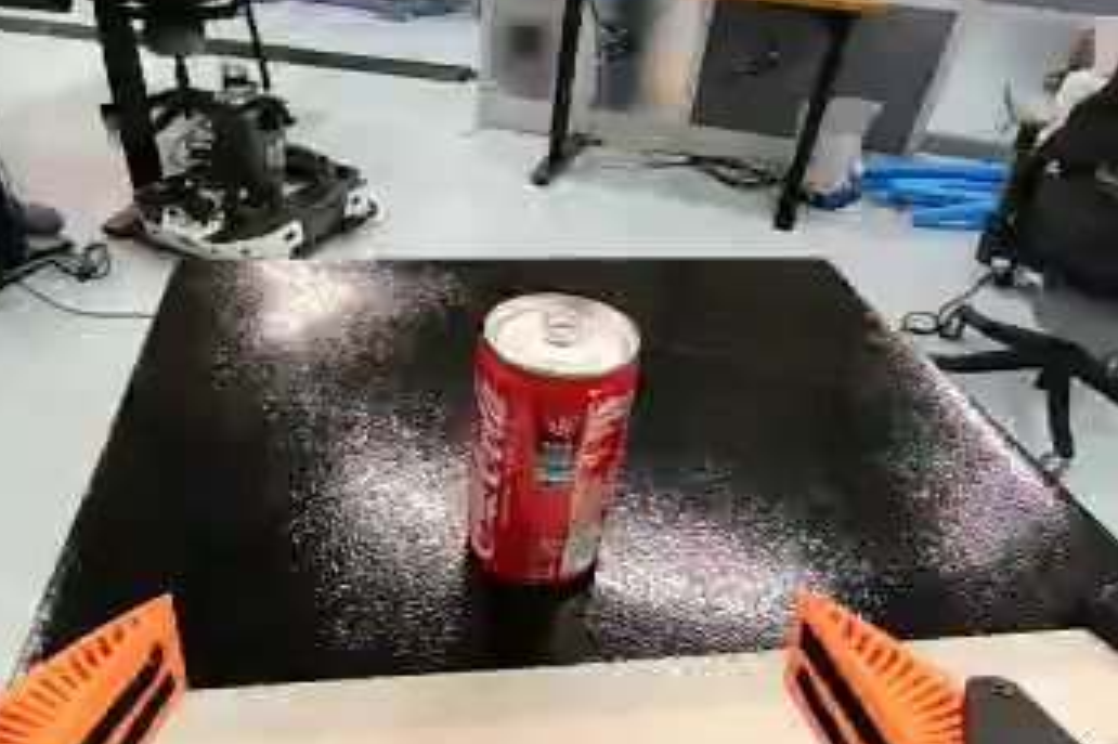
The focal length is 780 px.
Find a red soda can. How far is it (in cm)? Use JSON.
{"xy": [557, 359], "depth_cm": 26.0}
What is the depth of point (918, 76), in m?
2.785
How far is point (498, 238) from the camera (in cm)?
245.9
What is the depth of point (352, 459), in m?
0.377
